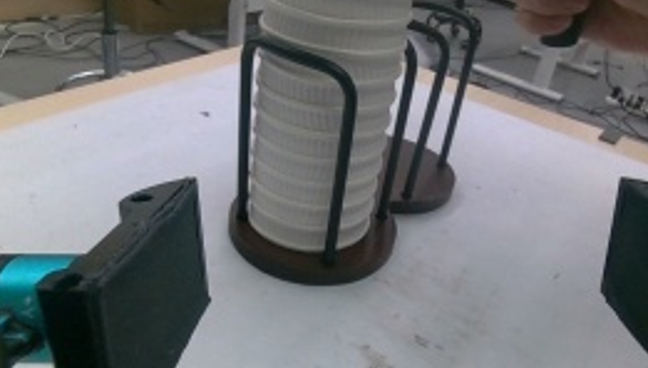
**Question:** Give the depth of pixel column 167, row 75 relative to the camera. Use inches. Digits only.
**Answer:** 22.3

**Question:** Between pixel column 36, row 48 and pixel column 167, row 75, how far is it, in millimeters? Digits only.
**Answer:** 2004

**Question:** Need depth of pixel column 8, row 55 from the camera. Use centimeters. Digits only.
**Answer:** 214.8

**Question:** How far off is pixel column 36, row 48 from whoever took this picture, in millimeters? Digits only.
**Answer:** 2253

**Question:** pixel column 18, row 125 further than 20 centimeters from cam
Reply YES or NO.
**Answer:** YES.

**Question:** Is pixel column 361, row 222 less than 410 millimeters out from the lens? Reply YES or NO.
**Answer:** YES.

